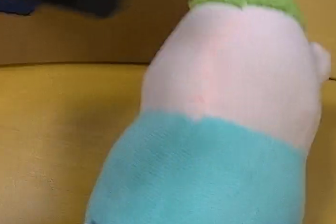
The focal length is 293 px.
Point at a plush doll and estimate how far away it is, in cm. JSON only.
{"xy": [208, 154], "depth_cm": 10.7}
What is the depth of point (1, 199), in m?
0.18
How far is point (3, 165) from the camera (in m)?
0.20
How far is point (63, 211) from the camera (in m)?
0.18
